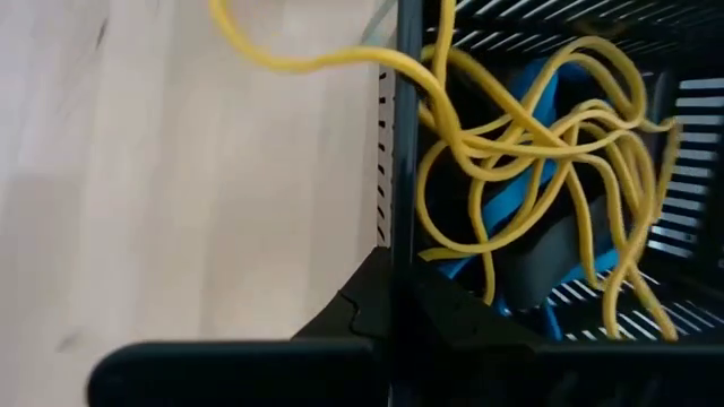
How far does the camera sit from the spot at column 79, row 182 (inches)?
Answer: About 11.3 inches.
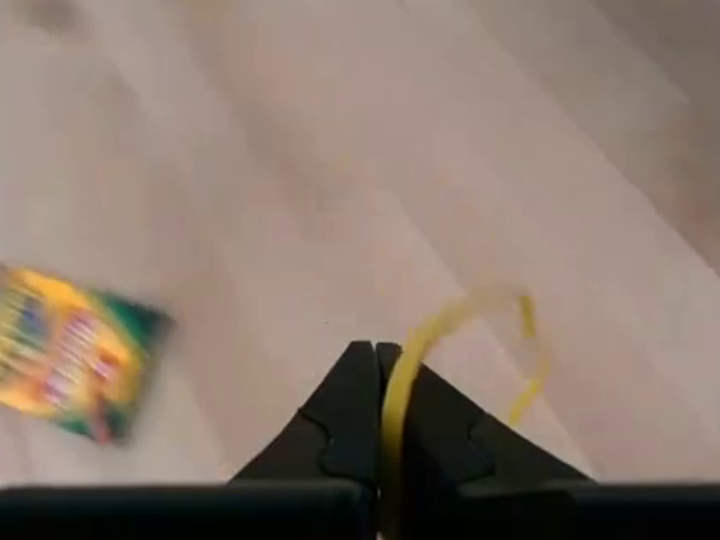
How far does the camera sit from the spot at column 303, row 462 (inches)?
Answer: About 2.4 inches.
